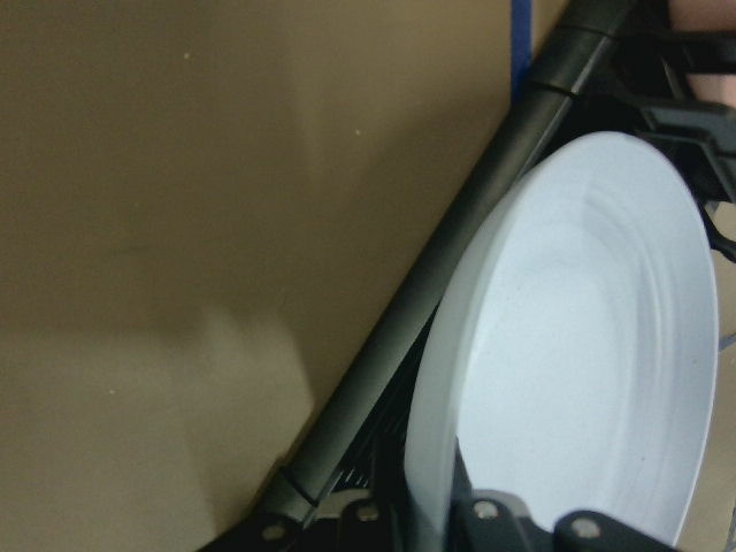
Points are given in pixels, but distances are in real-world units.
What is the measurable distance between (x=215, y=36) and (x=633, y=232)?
0.158 meters

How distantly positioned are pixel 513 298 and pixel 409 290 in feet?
0.122

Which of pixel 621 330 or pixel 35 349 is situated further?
pixel 621 330

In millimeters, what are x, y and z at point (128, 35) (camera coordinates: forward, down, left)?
(133, -61, 61)

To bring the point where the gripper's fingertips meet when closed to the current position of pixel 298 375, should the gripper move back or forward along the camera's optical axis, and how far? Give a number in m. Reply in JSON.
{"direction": "forward", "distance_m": 0.026}

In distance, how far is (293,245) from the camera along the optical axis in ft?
0.558

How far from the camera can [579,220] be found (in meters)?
0.190

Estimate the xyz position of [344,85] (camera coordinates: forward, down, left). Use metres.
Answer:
(0.163, -0.059, 0.008)

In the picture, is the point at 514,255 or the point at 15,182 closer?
the point at 15,182

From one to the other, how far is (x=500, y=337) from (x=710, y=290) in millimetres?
92

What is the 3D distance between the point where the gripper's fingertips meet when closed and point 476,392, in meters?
0.045

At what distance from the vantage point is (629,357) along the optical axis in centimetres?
22.9

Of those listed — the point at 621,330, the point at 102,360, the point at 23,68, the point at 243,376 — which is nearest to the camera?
the point at 23,68

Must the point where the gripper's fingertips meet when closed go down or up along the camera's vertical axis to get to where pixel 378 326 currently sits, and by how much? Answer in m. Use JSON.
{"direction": "up", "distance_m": 0.040}

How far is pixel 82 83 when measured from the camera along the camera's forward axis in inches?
5.10

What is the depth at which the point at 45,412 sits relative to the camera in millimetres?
148

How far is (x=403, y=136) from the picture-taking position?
0.179 metres

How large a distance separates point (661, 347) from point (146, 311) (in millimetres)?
204

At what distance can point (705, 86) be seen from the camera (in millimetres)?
194

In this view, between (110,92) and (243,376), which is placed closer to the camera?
(110,92)

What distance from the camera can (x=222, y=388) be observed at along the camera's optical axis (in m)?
0.173

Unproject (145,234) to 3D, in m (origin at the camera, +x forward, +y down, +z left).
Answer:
(0.148, -0.012, 0.063)

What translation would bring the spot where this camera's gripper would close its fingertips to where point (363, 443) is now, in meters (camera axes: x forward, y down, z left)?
(0.030, 0.001, 0.015)

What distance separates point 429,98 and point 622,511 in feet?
0.629

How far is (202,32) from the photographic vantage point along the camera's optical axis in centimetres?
14.1

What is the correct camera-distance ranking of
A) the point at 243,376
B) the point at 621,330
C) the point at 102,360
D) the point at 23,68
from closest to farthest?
the point at 23,68 → the point at 102,360 → the point at 243,376 → the point at 621,330

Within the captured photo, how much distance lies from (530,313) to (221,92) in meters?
0.129
